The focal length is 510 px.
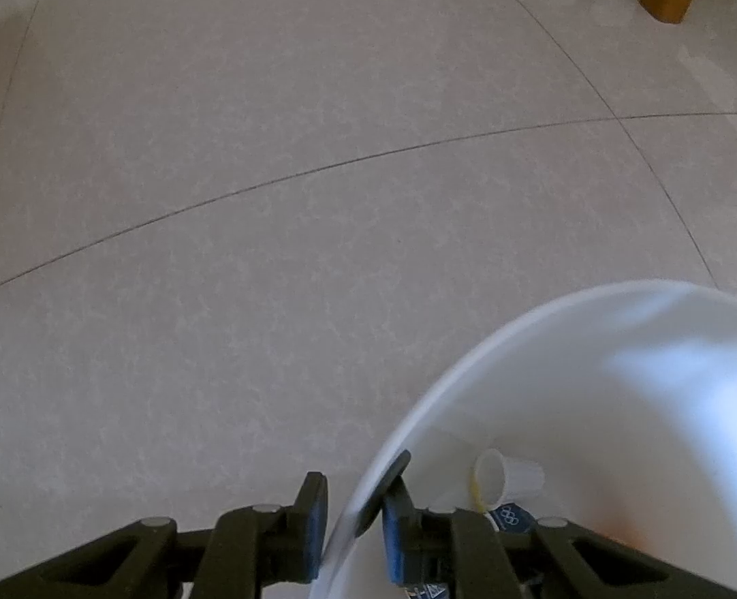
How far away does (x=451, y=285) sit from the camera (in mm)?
385

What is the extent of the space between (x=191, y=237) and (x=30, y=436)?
8.37 inches

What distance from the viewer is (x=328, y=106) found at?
18.15 inches

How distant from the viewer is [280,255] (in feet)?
1.286

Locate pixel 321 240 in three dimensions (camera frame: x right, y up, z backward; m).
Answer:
(-0.037, 0.047, -0.398)

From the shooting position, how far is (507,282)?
0.389 meters

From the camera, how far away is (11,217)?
0.417 meters

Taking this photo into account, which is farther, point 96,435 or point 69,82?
point 69,82

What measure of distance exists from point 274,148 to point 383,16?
0.785 ft

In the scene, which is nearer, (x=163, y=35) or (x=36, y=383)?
(x=36, y=383)

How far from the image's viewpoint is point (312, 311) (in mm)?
373

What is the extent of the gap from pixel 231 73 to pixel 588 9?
1.565 ft

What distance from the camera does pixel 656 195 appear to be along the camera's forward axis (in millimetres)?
439

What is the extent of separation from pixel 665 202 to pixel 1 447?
0.651 m

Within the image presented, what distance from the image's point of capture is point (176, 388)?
1.139 feet

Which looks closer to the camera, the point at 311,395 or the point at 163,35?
the point at 311,395

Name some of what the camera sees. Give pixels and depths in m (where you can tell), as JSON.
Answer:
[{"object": "round white plastic bin", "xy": [704, 399]}, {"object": "pale tiled floor", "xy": [295, 180], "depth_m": 0.422}, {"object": "small translucent plastic cup", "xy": [507, 475]}]

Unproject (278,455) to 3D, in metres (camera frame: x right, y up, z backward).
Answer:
(-0.062, -0.106, -0.330)
